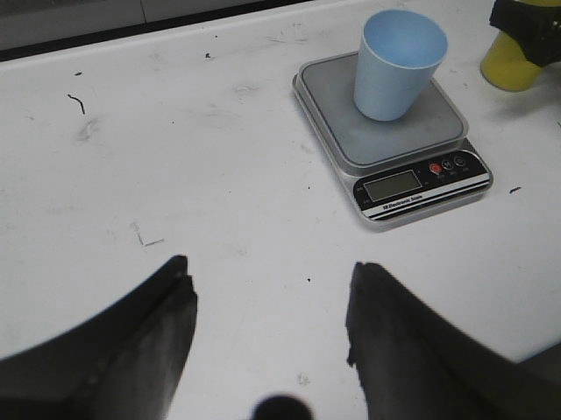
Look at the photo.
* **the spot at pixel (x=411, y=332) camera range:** 8 cm
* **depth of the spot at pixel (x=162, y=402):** 9 cm
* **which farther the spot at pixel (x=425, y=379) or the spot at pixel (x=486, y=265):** the spot at pixel (x=486, y=265)
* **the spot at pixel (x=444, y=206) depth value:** 43 cm
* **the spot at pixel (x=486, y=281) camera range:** 39 cm
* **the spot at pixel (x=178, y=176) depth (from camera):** 43 cm
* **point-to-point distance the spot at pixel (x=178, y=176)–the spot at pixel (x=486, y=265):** 30 cm
